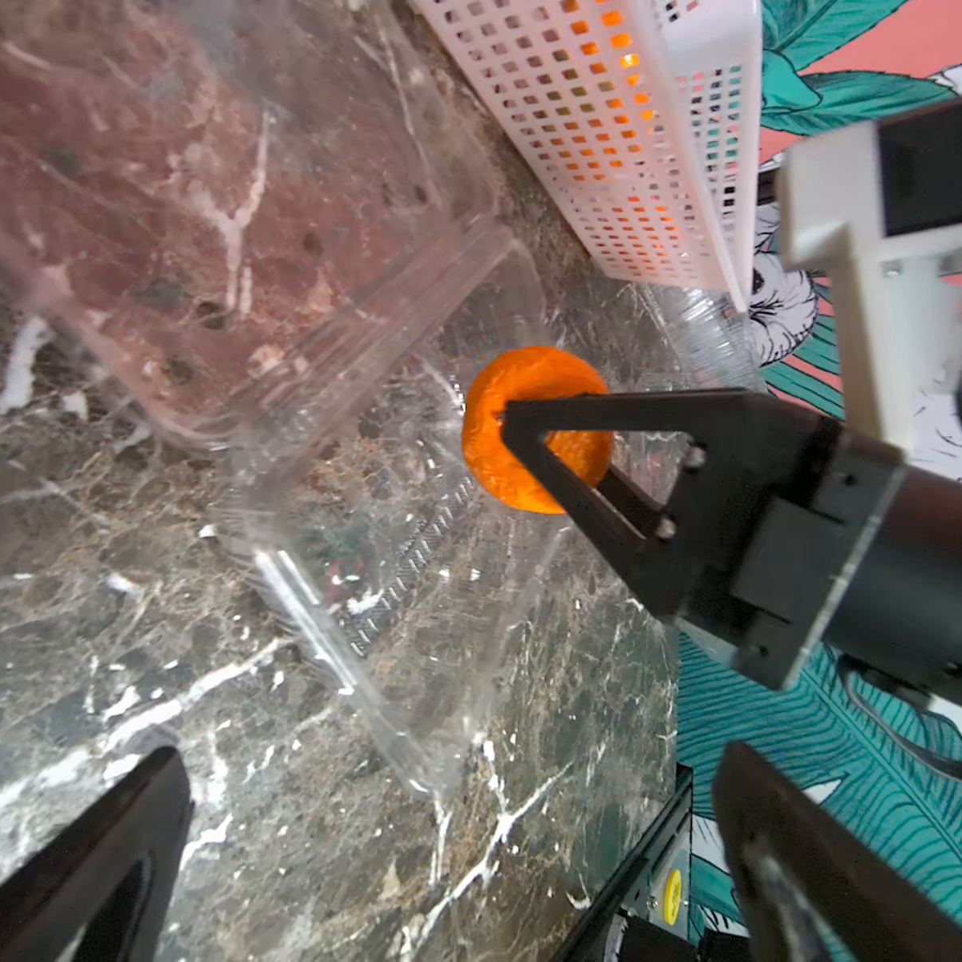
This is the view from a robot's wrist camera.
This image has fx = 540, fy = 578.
the orange along-axis offset from the gripper tips: 12.5 cm
TCP approach offset of the white basket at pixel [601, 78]: 23.2 cm
fingers-to-orange vertical offset, gripper frame: 2.9 cm up
left/right shift for the orange: 3.3 cm right
the white basket left/right from fingers: 7.1 cm right
